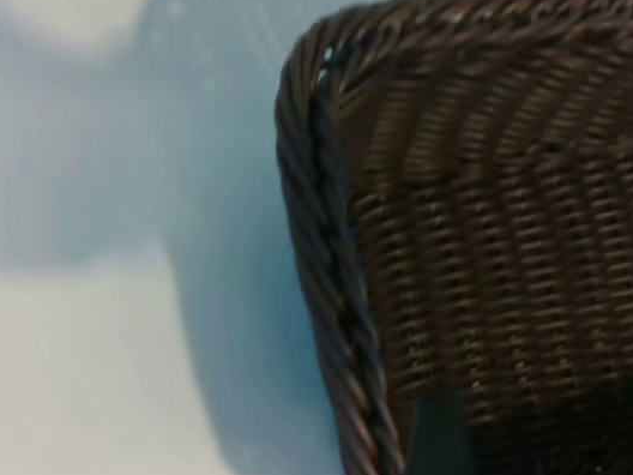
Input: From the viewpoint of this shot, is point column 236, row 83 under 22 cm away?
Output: no
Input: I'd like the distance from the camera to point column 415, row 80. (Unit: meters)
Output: Point column 415, row 80 sits about 0.235 m away.
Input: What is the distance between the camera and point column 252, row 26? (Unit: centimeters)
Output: 30.5 cm or so.
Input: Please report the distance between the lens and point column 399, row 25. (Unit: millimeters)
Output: Depth: 205 mm.
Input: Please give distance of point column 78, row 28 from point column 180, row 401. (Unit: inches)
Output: The distance is about 7.0 in.
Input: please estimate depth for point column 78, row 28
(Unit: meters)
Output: Looks like 0.288 m.
